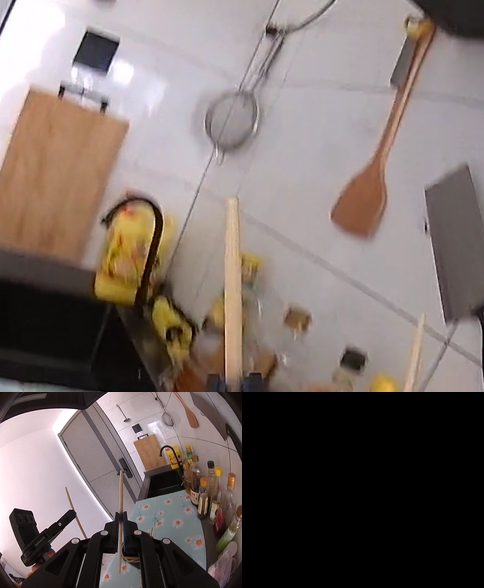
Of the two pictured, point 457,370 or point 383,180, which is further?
point 383,180

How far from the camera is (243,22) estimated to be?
3.627ft

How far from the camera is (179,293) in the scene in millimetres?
1070

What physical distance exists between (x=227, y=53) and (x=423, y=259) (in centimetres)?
76.1

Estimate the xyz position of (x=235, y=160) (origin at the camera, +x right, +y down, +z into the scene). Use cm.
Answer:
(-1.3, -8.2, 104.2)

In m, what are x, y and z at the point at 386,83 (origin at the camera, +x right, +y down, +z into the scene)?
(0.235, -0.193, 0.704)

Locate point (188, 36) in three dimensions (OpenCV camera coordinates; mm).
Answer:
(-128, -395, 1051)

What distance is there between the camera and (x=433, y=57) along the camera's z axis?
628 millimetres

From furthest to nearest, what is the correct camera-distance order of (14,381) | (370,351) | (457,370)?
1. (14,381)
2. (370,351)
3. (457,370)

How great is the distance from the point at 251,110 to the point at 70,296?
59.2 cm

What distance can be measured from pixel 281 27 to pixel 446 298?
0.794m

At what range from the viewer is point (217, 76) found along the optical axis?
1111 millimetres

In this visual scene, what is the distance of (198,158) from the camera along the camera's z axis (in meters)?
1.142

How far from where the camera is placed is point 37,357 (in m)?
0.955

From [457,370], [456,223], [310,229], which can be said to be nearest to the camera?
[457,370]

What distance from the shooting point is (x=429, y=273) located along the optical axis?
529mm

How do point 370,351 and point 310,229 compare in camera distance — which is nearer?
point 370,351

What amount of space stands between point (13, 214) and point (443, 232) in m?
0.877

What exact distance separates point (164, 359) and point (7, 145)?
593 millimetres

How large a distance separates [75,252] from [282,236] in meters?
0.530

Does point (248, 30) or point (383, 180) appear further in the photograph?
point (248, 30)

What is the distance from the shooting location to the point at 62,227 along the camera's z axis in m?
1.004

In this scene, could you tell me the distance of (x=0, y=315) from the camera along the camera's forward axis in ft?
2.929
